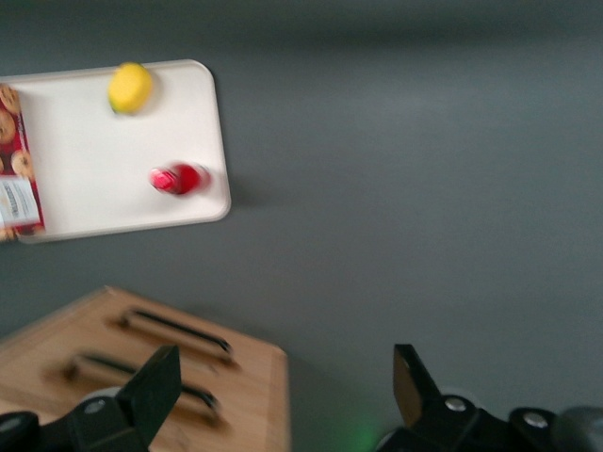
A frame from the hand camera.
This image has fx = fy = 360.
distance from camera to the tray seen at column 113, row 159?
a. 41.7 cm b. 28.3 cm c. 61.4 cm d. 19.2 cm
c.
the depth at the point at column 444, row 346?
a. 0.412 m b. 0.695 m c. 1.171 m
b.
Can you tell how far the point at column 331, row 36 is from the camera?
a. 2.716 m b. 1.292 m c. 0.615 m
c.
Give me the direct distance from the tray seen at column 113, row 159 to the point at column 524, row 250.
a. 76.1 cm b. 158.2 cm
a.
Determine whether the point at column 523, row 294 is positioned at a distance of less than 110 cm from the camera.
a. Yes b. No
a.
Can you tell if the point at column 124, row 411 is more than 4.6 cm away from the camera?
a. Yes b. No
a.
